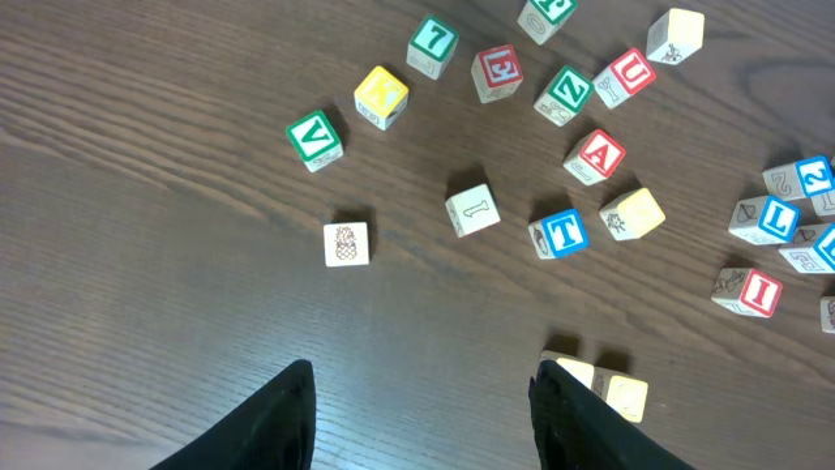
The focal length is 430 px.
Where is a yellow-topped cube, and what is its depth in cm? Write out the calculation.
Location: (381, 95)
Opposite edges: (365, 117), (396, 78)
Apparent span = √((396 - 365)² + (117 - 78)²) = 50 px
Physical span ≈ 3.7 cm
Depth = focal length × physical span / apparent span = 430 × 3.7 / 50 = 31.8 cm
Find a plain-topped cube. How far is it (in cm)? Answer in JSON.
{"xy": [676, 31], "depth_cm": 34.1}
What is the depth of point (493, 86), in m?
0.322
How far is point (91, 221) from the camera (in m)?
0.316
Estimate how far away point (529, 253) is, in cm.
34.5
